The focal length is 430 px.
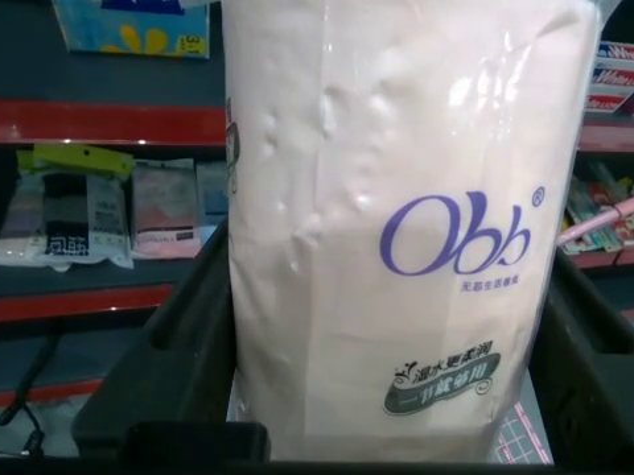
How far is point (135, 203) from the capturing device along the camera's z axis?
80.0 cm

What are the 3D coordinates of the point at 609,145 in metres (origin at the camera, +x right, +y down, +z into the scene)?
(0.415, -0.130, 0.586)

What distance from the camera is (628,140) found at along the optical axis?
58.9cm

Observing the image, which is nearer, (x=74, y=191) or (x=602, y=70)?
(x=602, y=70)

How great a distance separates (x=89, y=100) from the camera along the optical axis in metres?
0.42

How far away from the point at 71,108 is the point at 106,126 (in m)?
0.03

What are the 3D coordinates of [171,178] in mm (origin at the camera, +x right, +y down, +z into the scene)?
(-278, -113, 840)

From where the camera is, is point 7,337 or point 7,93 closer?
point 7,93

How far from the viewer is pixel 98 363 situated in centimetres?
104.1

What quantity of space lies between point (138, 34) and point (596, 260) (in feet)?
3.44

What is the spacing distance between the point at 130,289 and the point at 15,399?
51.6 cm

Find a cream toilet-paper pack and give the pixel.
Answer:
(407, 224)

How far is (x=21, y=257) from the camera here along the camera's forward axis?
28.20 inches

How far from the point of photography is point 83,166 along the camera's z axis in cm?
78.9

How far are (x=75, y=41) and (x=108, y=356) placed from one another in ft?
2.67

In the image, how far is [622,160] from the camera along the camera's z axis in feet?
3.94

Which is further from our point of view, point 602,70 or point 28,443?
point 28,443

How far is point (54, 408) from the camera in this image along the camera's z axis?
1034 mm
